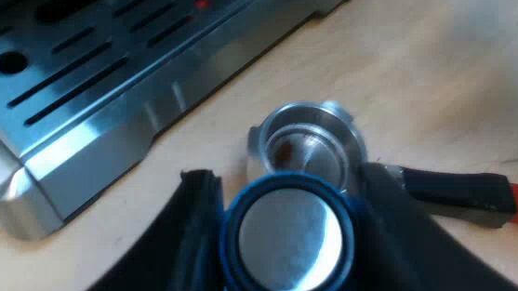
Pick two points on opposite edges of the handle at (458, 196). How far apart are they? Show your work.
Physical span ≈ 2.5 cm
Endpoints: (457, 217), (460, 174)
Span in pixels = √((460 − 457)² + (217 − 174)²) = 43 px
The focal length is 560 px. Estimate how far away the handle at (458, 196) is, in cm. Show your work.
Depth = focal length × physical span ÷ span in pixels = 560 × 2.5 ÷ 43 = 32.6 cm
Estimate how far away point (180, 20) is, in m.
0.347
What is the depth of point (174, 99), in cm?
33.2
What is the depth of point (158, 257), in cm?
8.2
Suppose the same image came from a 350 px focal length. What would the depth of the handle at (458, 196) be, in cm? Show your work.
Depth = focal length × physical span ÷ span in pixels = 350 × 2.5 ÷ 43 = 20.3 cm
